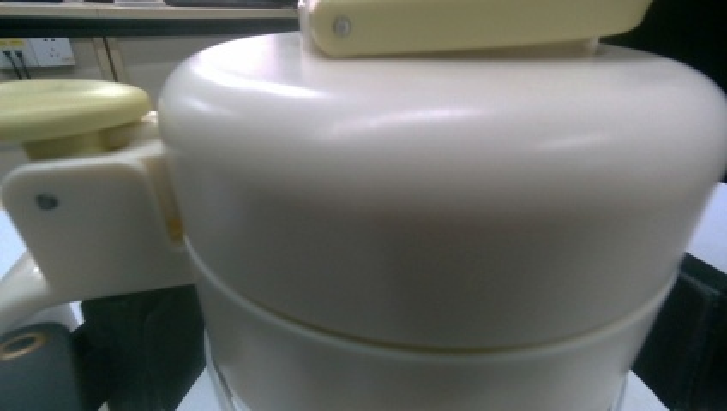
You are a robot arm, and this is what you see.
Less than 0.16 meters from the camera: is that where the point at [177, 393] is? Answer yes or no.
Yes
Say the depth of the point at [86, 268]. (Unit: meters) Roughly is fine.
0.06 meters
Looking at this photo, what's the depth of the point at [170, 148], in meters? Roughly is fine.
0.05 meters
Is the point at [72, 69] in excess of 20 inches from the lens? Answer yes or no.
Yes
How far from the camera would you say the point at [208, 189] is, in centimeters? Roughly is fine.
5 centimeters
